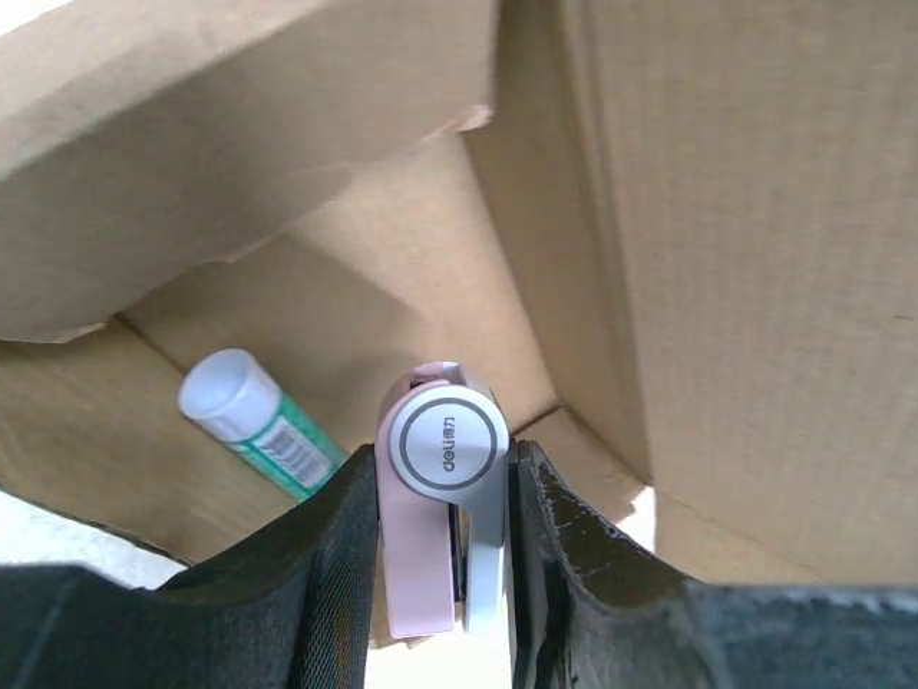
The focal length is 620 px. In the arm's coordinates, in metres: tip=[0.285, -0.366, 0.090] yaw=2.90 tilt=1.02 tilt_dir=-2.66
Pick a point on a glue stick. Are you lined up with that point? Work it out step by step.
Glue stick: at (230, 398)
Spot straight below the gripper: (322, 404)
Error right in the image ≈ -0.033 m
Error up in the image ≈ 0.012 m
Image right, in the arm's axes = (cos(yaw), sin(yaw)) = (cos(2.90), sin(2.90)) = (-0.971, 0.239)
Image up, in the arm's axes = (-sin(yaw), cos(yaw)) = (-0.239, -0.971)
Move = error right × image right + error up × image up = -0.033 × (-0.971, 0.239) + 0.012 × (-0.239, -0.971) = (0.029, -0.020) m
Target = tip + move = (0.285, -0.366) + (0.029, -0.020) = (0.314, -0.386) m
Length of the move = √(0.029² + (-0.020)²) = 0.035 m
Lined up (within 0.02 m)? 0.035 ≥ 0.02, so no
